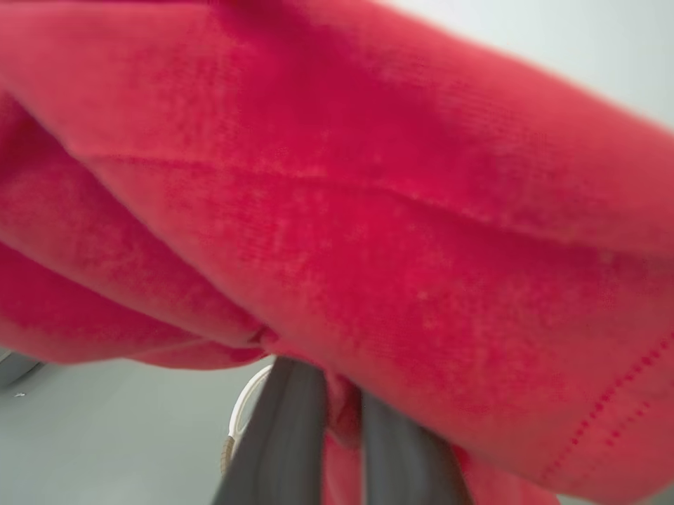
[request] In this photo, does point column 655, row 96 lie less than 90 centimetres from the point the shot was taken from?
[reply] Yes.
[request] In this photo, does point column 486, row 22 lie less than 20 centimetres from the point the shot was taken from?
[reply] No.
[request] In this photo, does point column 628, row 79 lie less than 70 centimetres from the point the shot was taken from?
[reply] Yes.
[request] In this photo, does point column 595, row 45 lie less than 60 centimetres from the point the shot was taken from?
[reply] Yes.
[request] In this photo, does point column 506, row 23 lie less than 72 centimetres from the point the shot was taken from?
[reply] Yes.
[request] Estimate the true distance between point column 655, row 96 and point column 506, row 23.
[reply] 18.0 centimetres.
